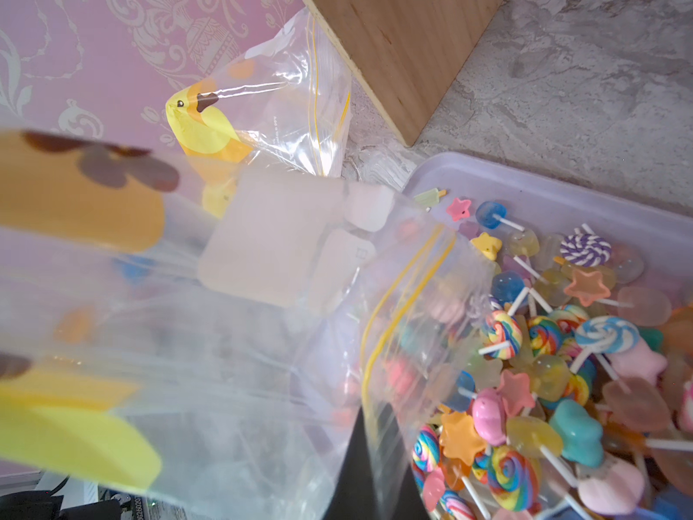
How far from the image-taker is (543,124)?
0.763 ft

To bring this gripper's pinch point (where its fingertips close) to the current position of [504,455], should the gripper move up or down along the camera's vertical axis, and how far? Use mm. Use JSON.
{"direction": "down", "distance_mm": 35}

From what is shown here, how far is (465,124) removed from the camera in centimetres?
28.3

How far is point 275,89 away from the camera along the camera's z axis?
0.26 metres

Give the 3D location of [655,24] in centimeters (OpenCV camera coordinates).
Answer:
(24.0, -17.0, 20.2)

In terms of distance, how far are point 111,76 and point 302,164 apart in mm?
406

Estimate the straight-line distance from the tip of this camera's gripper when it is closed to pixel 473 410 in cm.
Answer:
8.3

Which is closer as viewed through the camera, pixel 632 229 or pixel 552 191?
pixel 632 229

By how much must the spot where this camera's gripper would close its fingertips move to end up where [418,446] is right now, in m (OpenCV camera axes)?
(0.035, 0.057, 0.080)

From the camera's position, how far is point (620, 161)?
0.622 feet

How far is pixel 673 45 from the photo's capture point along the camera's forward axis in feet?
0.62

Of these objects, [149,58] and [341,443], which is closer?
[341,443]

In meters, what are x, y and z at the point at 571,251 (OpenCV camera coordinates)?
(0.152, -0.005, 0.184)

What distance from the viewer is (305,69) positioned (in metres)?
0.26

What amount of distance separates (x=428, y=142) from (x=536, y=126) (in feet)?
0.33

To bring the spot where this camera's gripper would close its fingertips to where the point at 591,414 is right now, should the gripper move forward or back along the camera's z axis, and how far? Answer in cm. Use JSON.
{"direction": "forward", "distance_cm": 3.9}

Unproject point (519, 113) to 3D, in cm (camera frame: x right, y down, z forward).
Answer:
(15.7, -12.3, 24.9)

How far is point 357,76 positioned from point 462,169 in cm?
12.2

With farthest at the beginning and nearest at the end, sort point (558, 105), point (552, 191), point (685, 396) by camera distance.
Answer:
point (558, 105) → point (552, 191) → point (685, 396)

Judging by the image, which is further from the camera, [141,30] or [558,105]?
[141,30]

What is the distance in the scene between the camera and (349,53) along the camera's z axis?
0.23m

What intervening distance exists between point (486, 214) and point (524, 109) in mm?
102

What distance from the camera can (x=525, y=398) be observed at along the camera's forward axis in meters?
0.14

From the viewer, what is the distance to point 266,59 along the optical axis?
10.75 inches

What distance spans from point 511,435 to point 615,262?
123 millimetres

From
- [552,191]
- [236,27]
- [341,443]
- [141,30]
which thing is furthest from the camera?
[236,27]

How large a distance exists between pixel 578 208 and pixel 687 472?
0.467 ft
